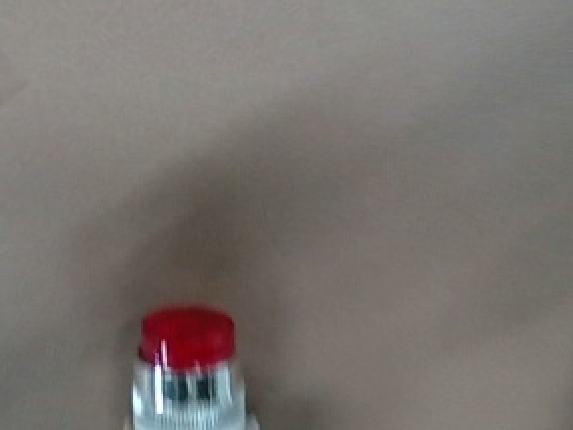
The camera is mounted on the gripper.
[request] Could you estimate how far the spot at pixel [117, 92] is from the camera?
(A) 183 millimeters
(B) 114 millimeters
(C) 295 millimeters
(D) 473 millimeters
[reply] A
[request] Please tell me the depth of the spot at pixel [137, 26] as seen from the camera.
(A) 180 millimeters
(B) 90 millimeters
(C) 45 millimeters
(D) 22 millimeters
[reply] A
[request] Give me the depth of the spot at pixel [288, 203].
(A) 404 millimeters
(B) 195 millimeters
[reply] B
